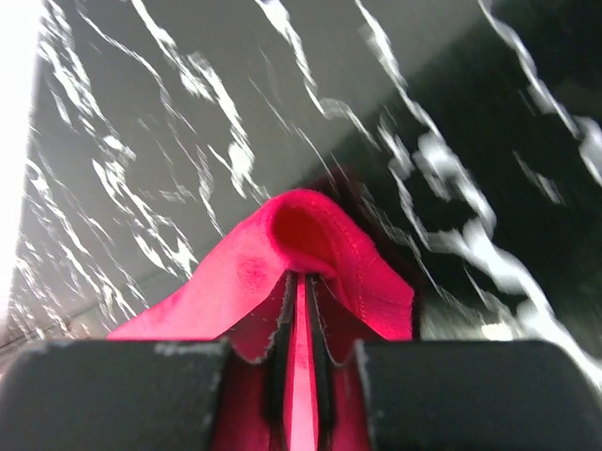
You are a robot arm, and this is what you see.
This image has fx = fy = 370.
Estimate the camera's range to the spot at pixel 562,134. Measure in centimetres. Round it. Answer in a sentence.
Its depth is about 9 cm.
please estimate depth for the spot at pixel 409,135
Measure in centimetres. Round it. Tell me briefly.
About 11 cm from the camera.
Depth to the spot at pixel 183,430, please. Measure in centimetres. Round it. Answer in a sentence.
The spot at pixel 183,430 sits about 3 cm away.
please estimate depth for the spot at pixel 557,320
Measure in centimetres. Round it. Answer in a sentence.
The camera is 10 cm from the spot at pixel 557,320.
